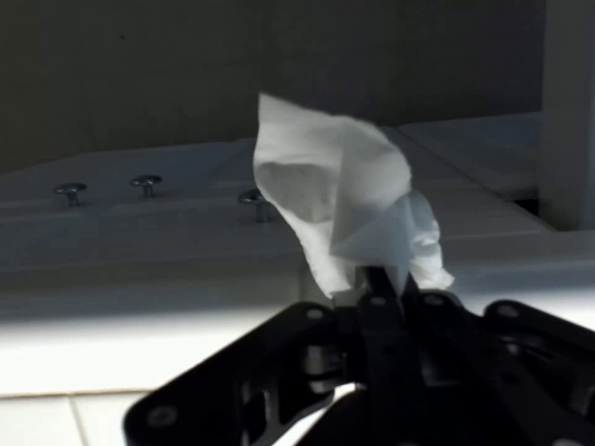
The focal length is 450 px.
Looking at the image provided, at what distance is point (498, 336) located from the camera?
11.4cm

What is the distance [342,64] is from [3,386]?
96.3cm

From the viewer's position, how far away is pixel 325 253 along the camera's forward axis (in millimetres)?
151

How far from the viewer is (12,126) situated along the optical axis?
1.101 metres

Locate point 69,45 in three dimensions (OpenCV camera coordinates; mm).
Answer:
(-528, -411, 1057)

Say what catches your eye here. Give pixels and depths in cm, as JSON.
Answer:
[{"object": "crumpled white tissue-like sheet", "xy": [352, 192], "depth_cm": 14.6}]

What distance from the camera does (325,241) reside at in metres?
0.151

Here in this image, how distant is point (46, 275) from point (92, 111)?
98.6 cm

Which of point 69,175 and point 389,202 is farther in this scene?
point 69,175

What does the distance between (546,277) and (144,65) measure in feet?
3.502

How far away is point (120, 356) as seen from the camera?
18.8 cm

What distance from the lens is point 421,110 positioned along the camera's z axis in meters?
1.029

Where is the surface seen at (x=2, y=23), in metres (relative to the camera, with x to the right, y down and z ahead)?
(-0.678, -0.459, 1.054)

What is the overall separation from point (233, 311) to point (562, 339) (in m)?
0.115

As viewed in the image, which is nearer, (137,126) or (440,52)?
(440,52)

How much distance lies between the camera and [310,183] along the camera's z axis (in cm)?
15.2

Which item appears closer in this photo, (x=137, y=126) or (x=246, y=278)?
(x=246, y=278)

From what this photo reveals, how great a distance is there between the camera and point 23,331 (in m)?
0.190
